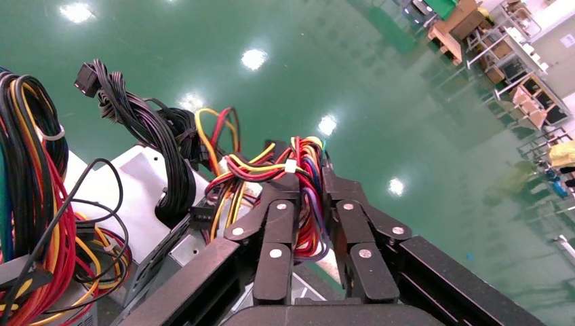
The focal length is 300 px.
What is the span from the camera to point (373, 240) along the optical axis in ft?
0.308

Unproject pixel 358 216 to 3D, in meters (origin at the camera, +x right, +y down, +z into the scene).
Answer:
(0.025, 0.018, 0.107)

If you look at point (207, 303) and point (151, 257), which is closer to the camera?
point (207, 303)

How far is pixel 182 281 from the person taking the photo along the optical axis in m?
0.079

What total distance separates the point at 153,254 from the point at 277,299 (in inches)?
6.03

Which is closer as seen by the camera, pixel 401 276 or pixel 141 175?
pixel 401 276

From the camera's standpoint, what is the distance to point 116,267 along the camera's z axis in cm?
18.1

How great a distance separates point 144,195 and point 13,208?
10.6 cm

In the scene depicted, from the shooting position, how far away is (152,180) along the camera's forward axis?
22.2 centimetres

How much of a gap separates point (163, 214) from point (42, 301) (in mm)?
96

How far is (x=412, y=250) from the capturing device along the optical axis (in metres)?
0.091

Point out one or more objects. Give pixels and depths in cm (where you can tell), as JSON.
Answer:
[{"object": "silver metal box", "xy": [138, 179], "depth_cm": 21.6}, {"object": "wires", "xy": [299, 170]}]

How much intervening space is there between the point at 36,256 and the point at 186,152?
0.668 ft

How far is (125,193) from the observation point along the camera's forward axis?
20.5 cm

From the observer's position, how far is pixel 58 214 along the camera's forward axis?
11.4 centimetres

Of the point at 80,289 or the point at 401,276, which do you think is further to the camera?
the point at 80,289

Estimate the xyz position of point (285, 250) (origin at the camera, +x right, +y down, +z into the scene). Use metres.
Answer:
(-0.001, 0.025, 0.090)

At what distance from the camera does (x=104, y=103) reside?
240mm
